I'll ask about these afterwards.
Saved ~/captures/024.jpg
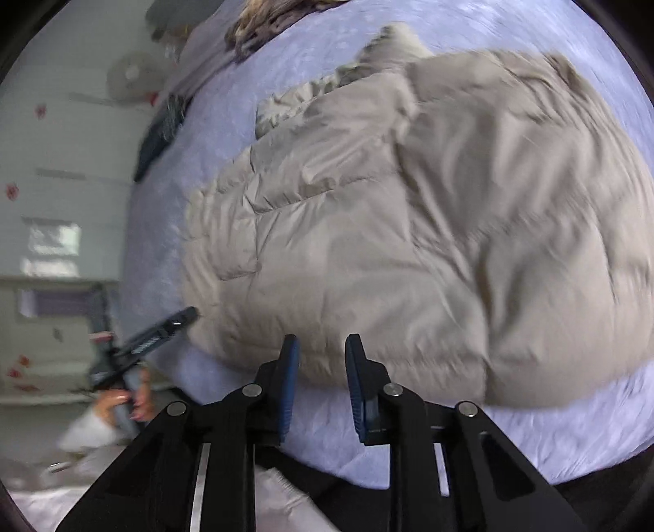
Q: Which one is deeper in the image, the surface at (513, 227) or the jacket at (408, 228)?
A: jacket at (408, 228)
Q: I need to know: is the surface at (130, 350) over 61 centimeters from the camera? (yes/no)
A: No
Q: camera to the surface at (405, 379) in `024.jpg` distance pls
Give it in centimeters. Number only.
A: 16.4
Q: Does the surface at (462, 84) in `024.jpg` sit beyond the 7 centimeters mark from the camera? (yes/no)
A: Yes
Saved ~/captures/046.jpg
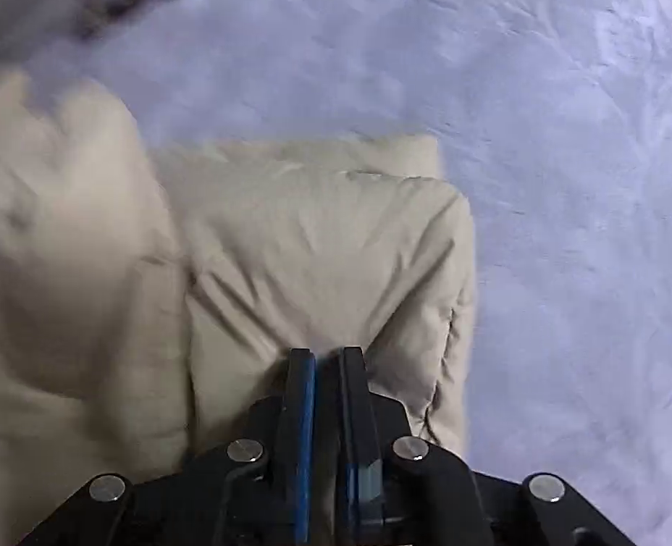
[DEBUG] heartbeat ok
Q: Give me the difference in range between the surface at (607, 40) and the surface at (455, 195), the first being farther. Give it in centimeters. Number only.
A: 2.7
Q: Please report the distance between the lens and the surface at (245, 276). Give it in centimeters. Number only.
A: 13.6
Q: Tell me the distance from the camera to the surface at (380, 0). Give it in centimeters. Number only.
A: 23.3
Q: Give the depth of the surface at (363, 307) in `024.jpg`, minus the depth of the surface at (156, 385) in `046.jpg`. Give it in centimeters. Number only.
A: 5.8
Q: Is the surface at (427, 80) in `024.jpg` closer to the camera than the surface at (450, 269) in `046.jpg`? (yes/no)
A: No
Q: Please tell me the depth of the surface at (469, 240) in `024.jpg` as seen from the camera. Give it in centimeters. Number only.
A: 15.1
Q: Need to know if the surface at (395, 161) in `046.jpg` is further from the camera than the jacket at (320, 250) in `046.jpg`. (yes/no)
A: Yes
